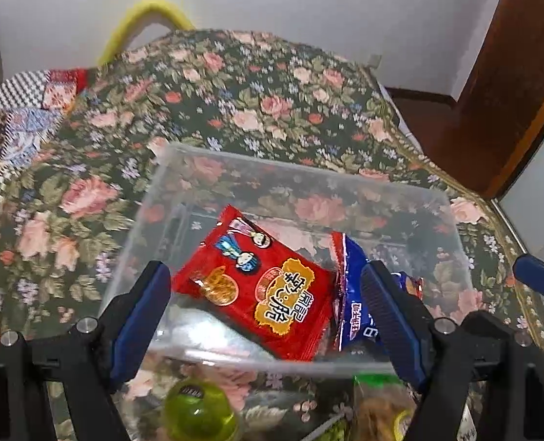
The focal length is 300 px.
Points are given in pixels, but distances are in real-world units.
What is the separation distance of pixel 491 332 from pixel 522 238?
1.388 metres

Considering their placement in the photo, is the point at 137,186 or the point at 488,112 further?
the point at 488,112

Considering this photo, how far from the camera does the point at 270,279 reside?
0.228 meters

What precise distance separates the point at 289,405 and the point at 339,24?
169.1cm

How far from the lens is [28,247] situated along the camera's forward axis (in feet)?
0.755

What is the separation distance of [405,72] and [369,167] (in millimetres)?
1687

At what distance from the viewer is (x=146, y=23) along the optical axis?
108.1 centimetres

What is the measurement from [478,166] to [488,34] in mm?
963

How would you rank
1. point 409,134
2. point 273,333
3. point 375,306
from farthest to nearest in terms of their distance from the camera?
point 409,134, point 273,333, point 375,306

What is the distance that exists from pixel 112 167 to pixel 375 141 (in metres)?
0.448

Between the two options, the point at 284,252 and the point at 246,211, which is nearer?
the point at 284,252

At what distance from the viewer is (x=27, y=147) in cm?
60.4

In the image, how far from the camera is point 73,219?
24.8 centimetres

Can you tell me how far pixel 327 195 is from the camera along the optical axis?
25.6 centimetres

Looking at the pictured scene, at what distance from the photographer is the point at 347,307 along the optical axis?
0.209 metres

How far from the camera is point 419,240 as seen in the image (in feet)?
0.908

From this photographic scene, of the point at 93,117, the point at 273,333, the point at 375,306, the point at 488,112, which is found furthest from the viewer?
the point at 488,112

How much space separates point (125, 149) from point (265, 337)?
0.295 m

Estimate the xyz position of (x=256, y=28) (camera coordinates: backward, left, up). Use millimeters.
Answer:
(-1273, 77, 954)

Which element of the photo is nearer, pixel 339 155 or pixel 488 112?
pixel 339 155

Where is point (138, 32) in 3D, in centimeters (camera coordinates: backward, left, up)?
(-110.2, 63.4, 86.9)

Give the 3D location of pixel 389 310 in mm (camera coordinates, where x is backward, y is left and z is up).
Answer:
(-89, -38, -30)

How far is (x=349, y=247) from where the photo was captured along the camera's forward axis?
0.759 ft
